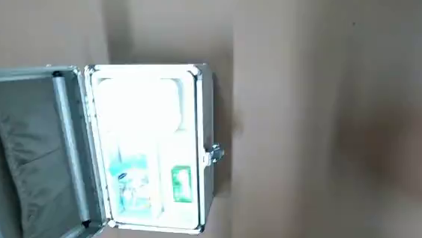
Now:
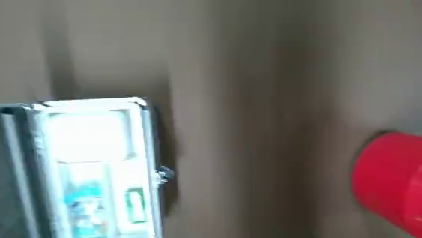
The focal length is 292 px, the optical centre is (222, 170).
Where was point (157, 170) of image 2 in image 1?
[206, 149]
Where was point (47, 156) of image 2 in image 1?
[96, 124]
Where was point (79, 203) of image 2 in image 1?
[125, 175]
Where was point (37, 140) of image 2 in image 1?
[86, 106]
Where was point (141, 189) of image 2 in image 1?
[188, 168]
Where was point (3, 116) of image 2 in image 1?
[55, 79]
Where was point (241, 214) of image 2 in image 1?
[298, 204]
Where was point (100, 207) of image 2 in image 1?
[145, 181]
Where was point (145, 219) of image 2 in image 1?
[191, 200]
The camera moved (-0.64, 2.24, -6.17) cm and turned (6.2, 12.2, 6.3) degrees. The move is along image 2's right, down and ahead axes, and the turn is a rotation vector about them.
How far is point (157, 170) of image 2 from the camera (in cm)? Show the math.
Match in image 1: (206, 149)
Lens distortion: small
Corrected for the turn = (206, 149) rotated by (-6.2, -12.2, -6.3) degrees = (142, 186)
Shift in y = 186 - 170 = 16 px
Pixels from centre = 186 - 170 = 16 px
Depth = (focal length * move down - pixels from centre * move ahead) / shift = (292 * 2.24 - 16 * (-6.17)) / 16 = (654.08 - (-98.72)) / 16 = 752.8 / 16 = 47.0 cm
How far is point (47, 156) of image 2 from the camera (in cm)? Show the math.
Match in image 1: (96, 124)
Lens distortion: small
Corrected for the turn = (96, 124) rotated by (-6.2, -12.2, -6.3) degrees = (12, 172)
Shift in x = 12 - 47 = -35 px
Pixels from centre = 12 - 222 = -210 px
Depth = (focal length * move right - pixels from centre * move ahead) / shift = (292 * (-0.64) - (-210) * (-6.17)) / (-35) = (-186.88 - 1295.7) / (-35) = -1482.58 / (-35) = 42.4 cm
